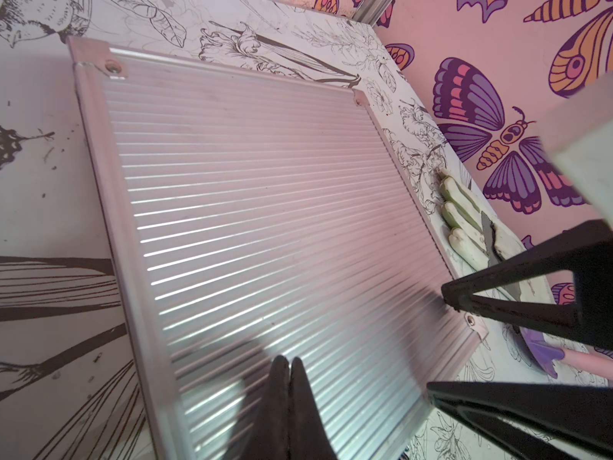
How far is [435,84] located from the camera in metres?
0.517

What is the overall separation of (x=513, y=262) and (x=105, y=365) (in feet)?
0.707

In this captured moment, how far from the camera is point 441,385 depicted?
0.129 m

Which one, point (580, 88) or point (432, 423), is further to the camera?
point (580, 88)

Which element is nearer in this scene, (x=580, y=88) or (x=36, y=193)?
(x=36, y=193)

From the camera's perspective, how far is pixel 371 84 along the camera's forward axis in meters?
0.383

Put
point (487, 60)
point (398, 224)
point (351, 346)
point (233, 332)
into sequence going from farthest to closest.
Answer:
1. point (487, 60)
2. point (398, 224)
3. point (351, 346)
4. point (233, 332)

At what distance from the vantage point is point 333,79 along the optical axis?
329 millimetres

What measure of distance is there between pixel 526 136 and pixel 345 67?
1.103ft

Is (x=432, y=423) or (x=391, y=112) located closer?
(x=432, y=423)

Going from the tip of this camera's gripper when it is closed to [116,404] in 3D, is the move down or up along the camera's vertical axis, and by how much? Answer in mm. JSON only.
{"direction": "down", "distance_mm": 24}

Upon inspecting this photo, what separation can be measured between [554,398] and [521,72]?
517mm

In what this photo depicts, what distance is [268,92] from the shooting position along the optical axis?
15.4cm

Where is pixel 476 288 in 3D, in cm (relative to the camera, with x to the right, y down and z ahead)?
(10.2, 3.3, 16.4)

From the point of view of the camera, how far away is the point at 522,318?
0.162 m

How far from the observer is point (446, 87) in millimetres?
507

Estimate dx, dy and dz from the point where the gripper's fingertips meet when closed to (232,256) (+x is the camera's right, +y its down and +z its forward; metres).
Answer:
(-0.022, -0.039, 0.003)

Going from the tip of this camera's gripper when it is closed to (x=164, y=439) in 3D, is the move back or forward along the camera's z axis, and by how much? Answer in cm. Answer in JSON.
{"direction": "back", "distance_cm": 2.7}

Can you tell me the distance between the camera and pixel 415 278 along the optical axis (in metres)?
0.159

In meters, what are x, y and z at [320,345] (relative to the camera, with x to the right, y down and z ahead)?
(0.005, 0.044, 0.106)

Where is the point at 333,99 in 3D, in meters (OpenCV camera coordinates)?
(0.020, -0.093, 0.195)

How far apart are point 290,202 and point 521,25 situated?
53.8cm

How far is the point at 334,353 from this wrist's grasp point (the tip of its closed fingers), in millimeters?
22

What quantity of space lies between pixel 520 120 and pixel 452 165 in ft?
0.464

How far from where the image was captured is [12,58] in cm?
13.4

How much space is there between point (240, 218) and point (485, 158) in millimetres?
546

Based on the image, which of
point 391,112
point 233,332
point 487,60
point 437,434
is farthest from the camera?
point 487,60
